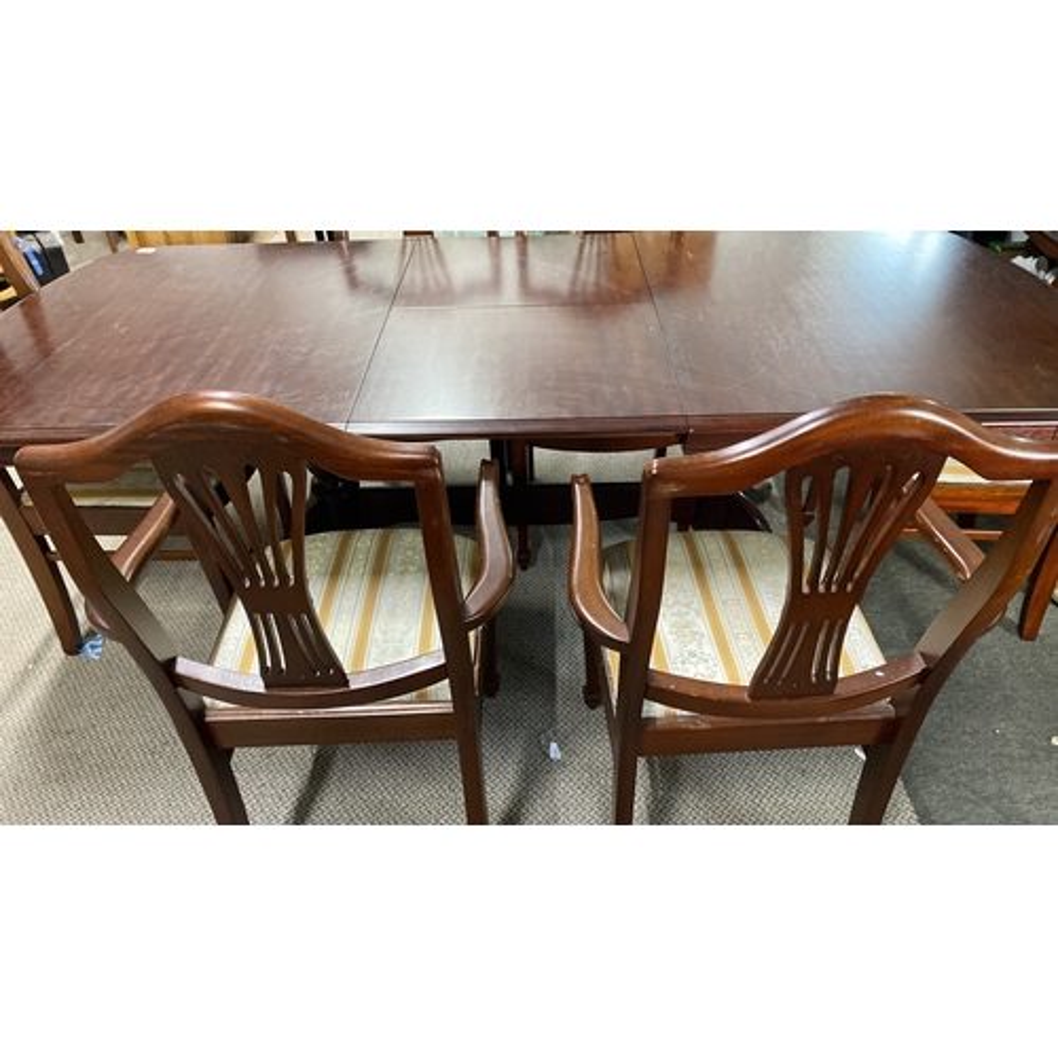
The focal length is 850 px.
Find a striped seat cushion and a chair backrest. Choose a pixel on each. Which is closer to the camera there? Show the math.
Striped seat cushion: at (720, 608), depth ≈ 140.5 cm
Chair backrest: at (250, 534), depth ≈ 101.6 cm
Comparison: 101.6 < 140.5
Closer: chair backrest
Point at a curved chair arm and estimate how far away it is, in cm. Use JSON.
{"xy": [591, 572], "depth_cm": 123.0}
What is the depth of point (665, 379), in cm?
145.6
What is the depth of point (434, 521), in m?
0.984
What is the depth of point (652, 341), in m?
1.573
